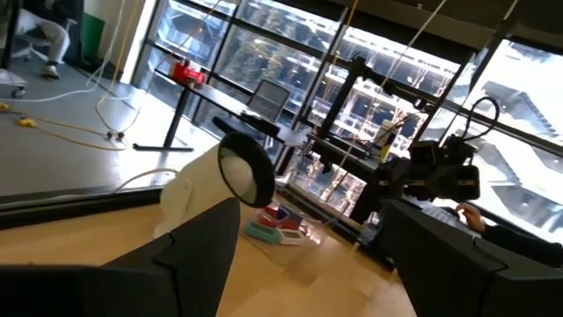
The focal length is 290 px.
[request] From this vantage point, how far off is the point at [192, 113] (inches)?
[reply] 171.2 in.
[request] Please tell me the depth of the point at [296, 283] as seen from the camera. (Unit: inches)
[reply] 19.0 in.
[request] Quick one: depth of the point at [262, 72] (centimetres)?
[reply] 394.4 cm.
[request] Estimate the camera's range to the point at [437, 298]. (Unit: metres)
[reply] 0.073 m.
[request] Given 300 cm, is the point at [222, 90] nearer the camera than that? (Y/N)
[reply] N.
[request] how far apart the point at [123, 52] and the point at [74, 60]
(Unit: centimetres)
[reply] 71.2 cm.
